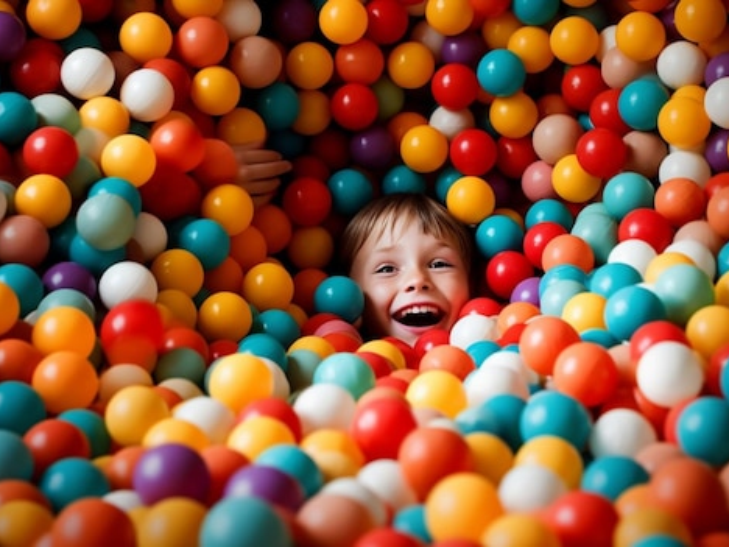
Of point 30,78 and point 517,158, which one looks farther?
point 517,158

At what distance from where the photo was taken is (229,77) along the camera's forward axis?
217cm

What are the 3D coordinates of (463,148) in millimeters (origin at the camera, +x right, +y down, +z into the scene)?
(213, -268, 2368)

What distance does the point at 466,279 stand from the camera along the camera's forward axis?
2371mm

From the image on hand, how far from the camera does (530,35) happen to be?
2309 millimetres

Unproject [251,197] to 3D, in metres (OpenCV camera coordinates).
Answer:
(-0.23, -0.16, 2.28)

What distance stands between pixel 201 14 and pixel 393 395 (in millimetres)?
967

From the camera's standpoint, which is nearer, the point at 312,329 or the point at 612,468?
the point at 612,468

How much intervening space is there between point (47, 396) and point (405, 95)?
1219 millimetres

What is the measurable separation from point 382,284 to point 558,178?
1.42ft

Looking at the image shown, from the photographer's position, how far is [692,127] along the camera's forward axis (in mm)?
2089

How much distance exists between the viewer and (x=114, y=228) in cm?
185

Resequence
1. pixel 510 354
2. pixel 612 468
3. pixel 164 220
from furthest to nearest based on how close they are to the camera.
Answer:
1. pixel 164 220
2. pixel 510 354
3. pixel 612 468

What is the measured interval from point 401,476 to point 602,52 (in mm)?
1241

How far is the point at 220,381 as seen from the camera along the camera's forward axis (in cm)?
169

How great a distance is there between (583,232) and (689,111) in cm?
31

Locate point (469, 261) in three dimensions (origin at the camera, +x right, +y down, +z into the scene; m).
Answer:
(0.23, -0.03, 2.41)

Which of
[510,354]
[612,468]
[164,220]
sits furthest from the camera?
[164,220]

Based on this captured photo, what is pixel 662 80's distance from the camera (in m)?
2.20

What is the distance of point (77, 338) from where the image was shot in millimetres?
1695

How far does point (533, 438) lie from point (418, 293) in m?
0.86

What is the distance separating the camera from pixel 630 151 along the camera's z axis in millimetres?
2219

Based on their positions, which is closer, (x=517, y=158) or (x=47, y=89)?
(x=47, y=89)
